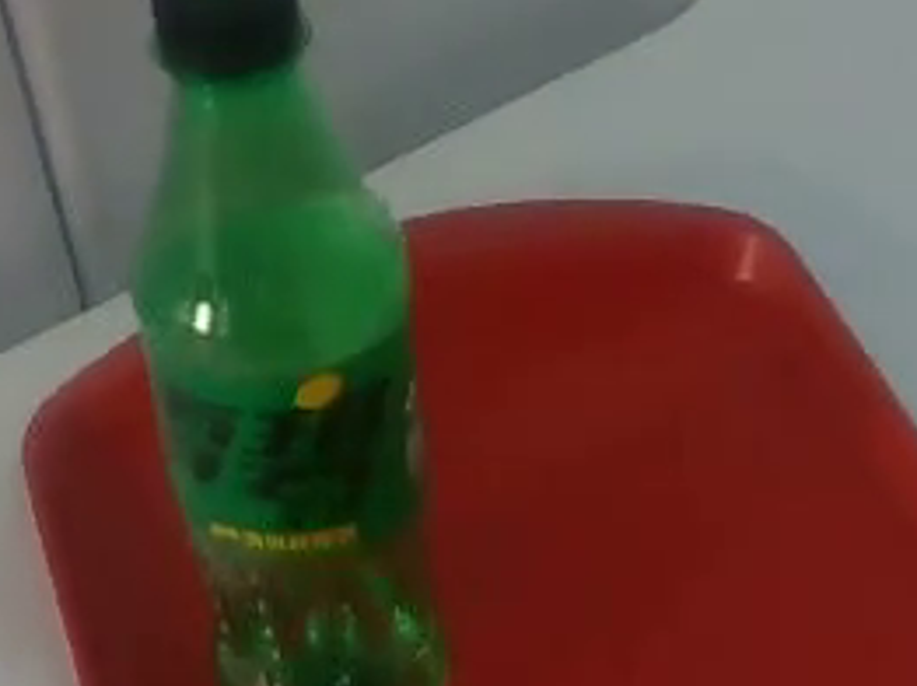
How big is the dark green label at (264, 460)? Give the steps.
True size ≈ 5.9 cm
Edge pixels: (172, 480), (415, 430)
Size in pixels = √((415 - 172)² + (480 - 430)²) = 248 px
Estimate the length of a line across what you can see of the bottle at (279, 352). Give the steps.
True size ≈ 5.8 cm
Edge pixels: (150, 365), (408, 341)
Size in pixels = √((408 - 150)² + (365 - 341)²) = 259 px
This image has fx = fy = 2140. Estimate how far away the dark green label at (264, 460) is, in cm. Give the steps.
Depth = focal length · true size / size in pixels = 2140 · 5.9 / 248 = 50.9 cm
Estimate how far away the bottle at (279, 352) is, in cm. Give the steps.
Depth = focal length · true size / size in pixels = 2140 · 5.8 / 259 = 47.9 cm
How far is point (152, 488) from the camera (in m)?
0.657
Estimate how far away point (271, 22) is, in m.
0.425
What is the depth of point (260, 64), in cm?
42.8
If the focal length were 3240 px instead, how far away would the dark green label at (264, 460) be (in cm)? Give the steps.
Depth = focal length · true size / size in pixels = 3240 · 5.9 / 248 = 77.1 cm
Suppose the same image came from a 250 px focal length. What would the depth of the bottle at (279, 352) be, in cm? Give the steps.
Depth = focal length · true size / size in pixels = 250 · 5.8 / 259 = 5.6 cm
